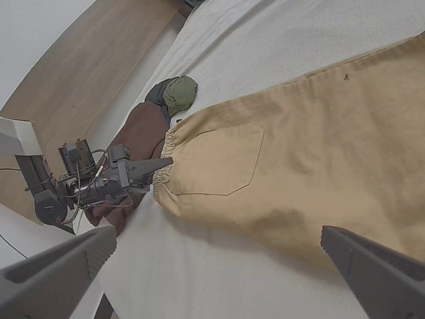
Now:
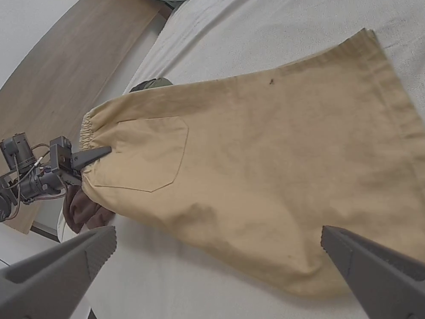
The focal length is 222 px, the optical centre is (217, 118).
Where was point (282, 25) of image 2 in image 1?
[310, 29]
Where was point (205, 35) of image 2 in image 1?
[229, 35]
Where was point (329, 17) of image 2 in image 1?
[358, 23]
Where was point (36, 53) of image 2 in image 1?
[57, 48]
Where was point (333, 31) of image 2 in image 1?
[362, 38]
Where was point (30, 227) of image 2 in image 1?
hidden
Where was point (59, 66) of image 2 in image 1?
[80, 61]
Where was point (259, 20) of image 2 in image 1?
[286, 23]
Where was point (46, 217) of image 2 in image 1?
hidden
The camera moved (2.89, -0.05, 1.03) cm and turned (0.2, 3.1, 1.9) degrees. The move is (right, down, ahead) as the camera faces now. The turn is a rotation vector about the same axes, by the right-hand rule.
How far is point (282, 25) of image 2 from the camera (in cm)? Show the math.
Match in image 1: (310, 29)
Lens distortion: too large to triangulate
Estimated depth ≈ 37.7 cm
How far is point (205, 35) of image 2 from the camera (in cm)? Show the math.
Match in image 1: (229, 35)
Lens distortion: small
Corrected for the turn = (229, 35) rotated by (-0.2, -3.1, -1.9) degrees = (214, 36)
Parallax in x = 214 - 205 = 9 px, too small to triangulate
Estimated depth ≈ 64.1 cm
